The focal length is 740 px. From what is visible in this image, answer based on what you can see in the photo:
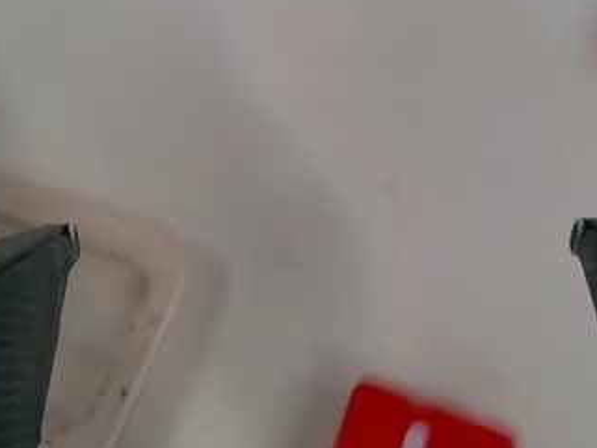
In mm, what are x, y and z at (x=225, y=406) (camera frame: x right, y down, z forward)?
(-15, 37, 152)

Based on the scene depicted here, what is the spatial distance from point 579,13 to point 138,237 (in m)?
0.13

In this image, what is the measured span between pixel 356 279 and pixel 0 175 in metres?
0.09

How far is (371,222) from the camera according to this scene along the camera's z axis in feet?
0.56

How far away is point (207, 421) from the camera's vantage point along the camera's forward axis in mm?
151

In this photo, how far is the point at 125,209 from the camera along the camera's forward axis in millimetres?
167

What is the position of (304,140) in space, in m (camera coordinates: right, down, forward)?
(0.001, -0.021, 0.180)

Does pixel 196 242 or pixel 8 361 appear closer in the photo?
pixel 8 361

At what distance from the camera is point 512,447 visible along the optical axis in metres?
0.14

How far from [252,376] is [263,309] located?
0.01 meters

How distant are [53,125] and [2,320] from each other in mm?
107

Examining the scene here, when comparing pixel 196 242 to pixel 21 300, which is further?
pixel 196 242

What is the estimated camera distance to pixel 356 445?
0.14 meters

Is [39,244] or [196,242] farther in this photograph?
[196,242]

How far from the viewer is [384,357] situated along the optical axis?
15.4 centimetres

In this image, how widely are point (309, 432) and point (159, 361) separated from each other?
3.5cm

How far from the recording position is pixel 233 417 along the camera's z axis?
151 mm

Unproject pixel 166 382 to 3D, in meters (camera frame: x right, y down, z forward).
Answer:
(-0.027, 0.033, 0.154)

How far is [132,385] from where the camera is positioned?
0.15 metres

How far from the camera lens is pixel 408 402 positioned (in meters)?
0.15

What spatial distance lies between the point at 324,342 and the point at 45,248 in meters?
0.08
